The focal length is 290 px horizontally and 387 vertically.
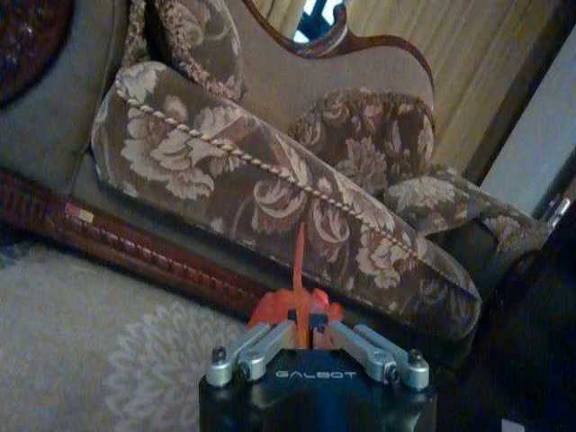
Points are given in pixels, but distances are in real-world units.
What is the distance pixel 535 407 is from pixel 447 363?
0.639 m

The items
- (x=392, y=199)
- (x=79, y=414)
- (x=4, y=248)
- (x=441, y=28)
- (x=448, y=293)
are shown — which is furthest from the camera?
(x=441, y=28)

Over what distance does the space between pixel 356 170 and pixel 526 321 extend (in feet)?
2.977

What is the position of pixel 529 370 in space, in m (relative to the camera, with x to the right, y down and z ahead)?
(0.486, 0.231, 0.590)

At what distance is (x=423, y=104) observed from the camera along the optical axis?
1.625 m

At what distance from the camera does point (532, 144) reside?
2134mm

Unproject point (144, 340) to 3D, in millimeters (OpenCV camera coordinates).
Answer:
(-356, 222, 708)

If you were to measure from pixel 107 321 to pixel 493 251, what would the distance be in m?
1.339

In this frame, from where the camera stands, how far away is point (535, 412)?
570 mm

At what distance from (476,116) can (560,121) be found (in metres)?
0.661

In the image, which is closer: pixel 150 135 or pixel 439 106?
pixel 150 135

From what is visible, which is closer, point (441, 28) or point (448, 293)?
point (448, 293)

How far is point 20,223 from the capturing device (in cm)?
64.7

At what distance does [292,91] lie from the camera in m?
1.517

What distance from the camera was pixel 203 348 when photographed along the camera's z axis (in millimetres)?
804

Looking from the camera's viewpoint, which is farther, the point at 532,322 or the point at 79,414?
the point at 532,322

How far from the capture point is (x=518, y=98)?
8.702 feet

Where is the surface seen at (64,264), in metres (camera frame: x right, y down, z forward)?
(-0.578, 0.086, 0.741)

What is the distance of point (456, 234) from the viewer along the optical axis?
1254 mm

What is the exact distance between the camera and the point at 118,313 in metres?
0.723

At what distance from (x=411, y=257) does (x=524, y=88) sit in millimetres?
2647

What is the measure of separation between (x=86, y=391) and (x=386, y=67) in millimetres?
1784

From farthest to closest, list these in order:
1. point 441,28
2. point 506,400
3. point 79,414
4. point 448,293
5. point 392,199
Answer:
point 441,28 > point 392,199 > point 448,293 > point 506,400 > point 79,414
